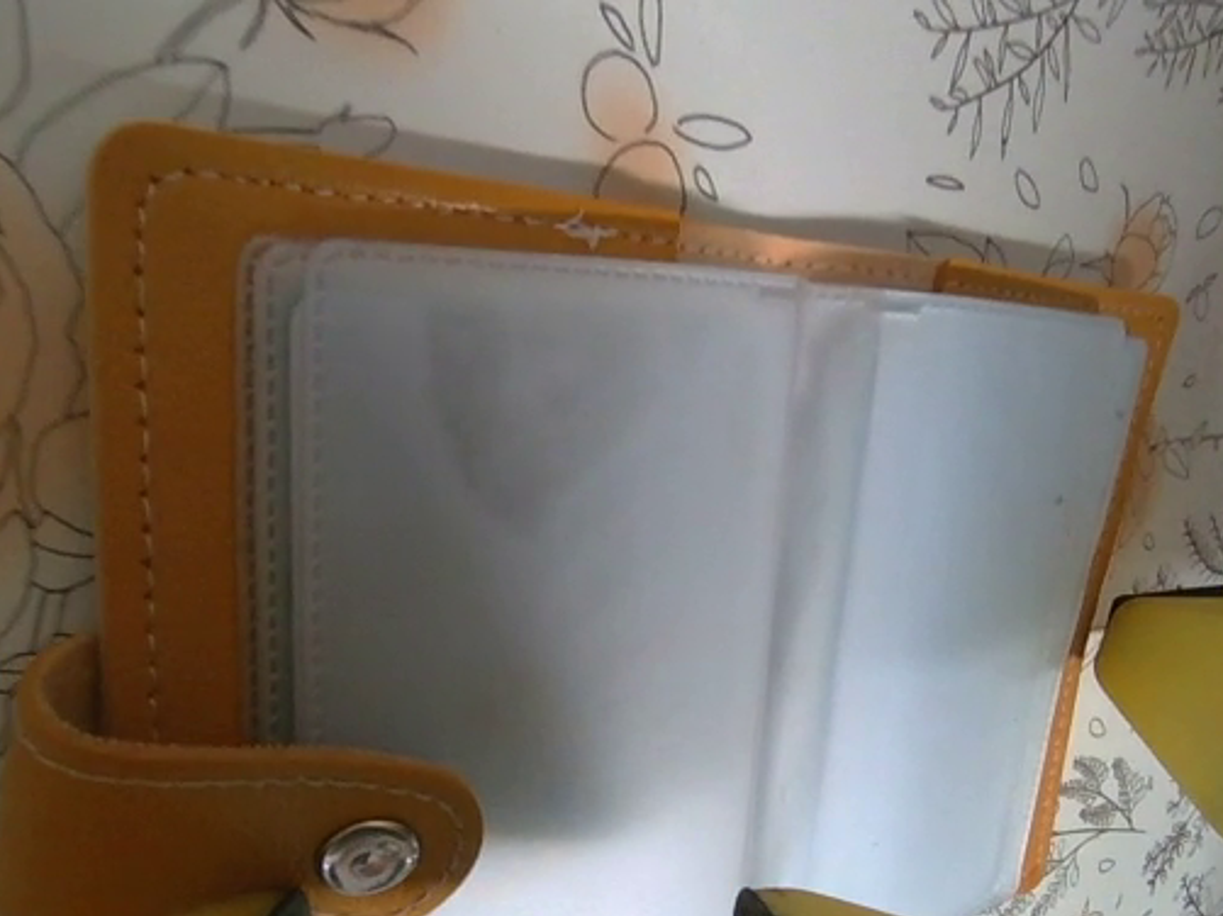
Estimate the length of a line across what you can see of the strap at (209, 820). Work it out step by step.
True span ~ 4.0 cm
Edge pixels: (4, 788), (473, 862)
Apparent span = sqrt((473 - 4)**2 + (862 - 788)**2) = 475 px
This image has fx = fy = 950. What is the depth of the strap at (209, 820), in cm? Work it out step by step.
Depth = focal length * true span / apparent span = 950 * 4.0 / 475 = 8.0 cm
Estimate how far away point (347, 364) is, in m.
0.082
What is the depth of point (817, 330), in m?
0.107
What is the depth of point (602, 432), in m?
0.095
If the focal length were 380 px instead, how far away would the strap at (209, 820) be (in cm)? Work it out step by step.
Depth = focal length * true span / apparent span = 380 * 4.0 / 475 = 3.2 cm
